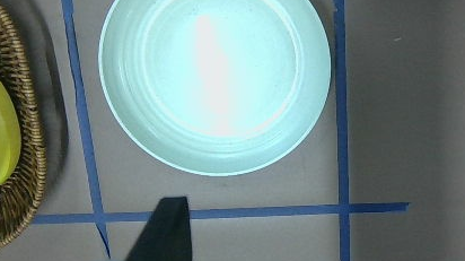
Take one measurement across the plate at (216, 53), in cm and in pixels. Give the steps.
True span ≈ 19.7 cm
Edge pixels: (98, 62), (330, 62)
Apparent span = 330 - 98 = 232 px
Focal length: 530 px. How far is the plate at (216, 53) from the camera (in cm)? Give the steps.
Depth = focal length · true span / apparent span = 530 · 19.7 / 232 = 45.0 cm
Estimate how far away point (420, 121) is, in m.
0.488
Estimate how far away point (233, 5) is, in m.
0.452
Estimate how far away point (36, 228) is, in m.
0.520
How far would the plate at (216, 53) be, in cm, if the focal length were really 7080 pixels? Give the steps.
Depth = focal length · true span / apparent span = 7080 · 19.7 / 232 = 601.2 cm
